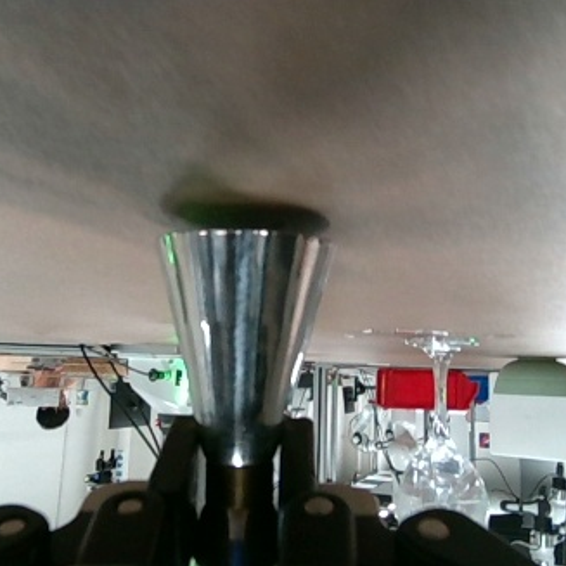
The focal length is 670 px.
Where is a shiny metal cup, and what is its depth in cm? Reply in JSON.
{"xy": [244, 284], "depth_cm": 13.4}
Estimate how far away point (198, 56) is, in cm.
7.3
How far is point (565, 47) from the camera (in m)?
0.069
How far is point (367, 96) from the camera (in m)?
0.082
